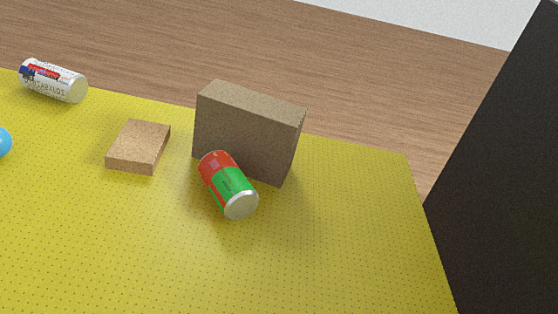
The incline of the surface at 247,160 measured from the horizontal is 90 degrees.
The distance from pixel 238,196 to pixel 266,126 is 14.0 cm.
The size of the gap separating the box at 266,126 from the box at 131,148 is 5.5 cm.
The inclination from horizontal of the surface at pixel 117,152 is 0 degrees.
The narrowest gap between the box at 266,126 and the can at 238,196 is 1.2 cm.
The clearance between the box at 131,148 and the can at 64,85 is 13.5 cm.
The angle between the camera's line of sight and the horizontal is 36 degrees.
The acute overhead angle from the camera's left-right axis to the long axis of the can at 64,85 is 17 degrees.
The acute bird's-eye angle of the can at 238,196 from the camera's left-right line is 59 degrees.
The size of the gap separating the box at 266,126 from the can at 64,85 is 28.3 cm.
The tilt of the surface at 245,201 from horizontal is 90 degrees.
